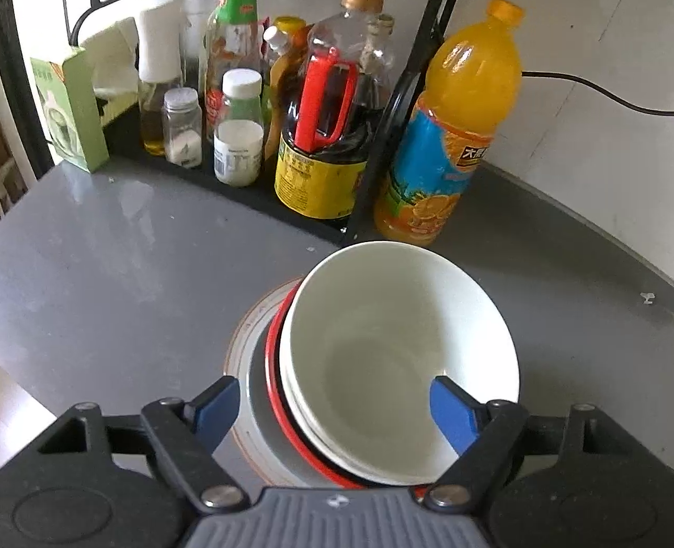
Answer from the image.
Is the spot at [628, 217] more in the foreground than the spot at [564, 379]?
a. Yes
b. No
b
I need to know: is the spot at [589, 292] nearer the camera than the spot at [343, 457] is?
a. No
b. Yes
a
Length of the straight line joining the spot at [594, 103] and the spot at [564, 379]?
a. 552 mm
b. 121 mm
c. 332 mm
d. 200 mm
c
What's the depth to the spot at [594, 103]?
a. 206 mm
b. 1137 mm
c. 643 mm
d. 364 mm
d
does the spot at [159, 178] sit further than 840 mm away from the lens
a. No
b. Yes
a
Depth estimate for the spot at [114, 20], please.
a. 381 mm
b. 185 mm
a
